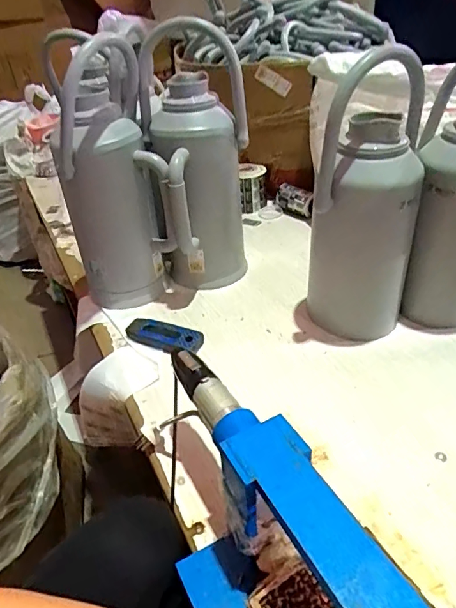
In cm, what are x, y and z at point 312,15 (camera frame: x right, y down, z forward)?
(22.4, -76.6, 119.6)

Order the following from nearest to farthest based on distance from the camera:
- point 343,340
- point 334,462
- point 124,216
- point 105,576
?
point 105,576 < point 334,462 < point 343,340 < point 124,216

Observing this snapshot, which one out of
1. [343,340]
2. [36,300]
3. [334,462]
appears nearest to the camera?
[334,462]

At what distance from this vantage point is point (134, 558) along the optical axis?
497 mm

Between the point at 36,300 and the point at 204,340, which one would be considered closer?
the point at 204,340

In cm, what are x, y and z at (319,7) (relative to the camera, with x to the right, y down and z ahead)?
(24.2, -78.7, 120.0)

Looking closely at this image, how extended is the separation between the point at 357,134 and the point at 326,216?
4.65 inches

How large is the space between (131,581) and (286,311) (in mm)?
510

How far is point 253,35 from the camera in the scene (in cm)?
108.7

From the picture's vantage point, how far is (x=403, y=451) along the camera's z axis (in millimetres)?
606

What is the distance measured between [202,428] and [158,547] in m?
0.19

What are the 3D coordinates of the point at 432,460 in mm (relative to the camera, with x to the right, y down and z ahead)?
(267, 205, 591)

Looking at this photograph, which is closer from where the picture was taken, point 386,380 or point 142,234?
point 386,380

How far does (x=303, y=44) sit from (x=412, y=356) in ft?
3.00

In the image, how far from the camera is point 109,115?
74.2 cm

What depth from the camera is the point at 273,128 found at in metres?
1.11

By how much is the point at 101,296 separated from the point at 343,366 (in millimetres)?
493

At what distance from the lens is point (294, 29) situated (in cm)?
116.9

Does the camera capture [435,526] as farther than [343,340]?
No

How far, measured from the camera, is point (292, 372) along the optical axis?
731 mm

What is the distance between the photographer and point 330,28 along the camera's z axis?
120.5 cm

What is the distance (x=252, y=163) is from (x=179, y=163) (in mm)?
486

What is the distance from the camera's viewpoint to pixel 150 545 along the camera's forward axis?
505 mm
